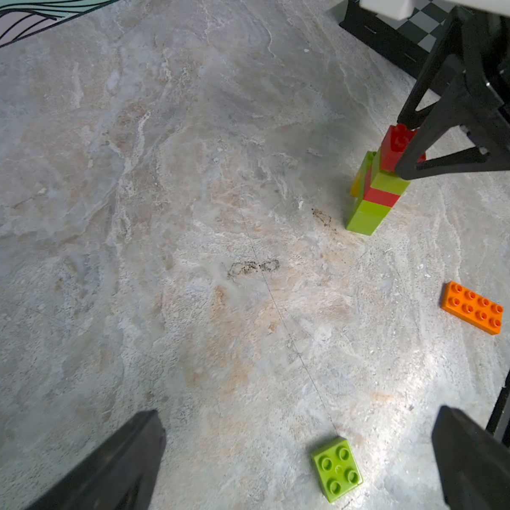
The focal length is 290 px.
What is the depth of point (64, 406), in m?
0.240
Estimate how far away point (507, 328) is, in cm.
32.2
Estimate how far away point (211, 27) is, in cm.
44.3
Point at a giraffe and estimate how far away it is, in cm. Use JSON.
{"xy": [378, 190], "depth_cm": 28.2}
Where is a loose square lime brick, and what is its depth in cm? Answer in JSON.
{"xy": [335, 470], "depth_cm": 24.3}
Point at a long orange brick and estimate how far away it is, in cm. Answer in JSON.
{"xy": [473, 308], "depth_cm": 31.6}
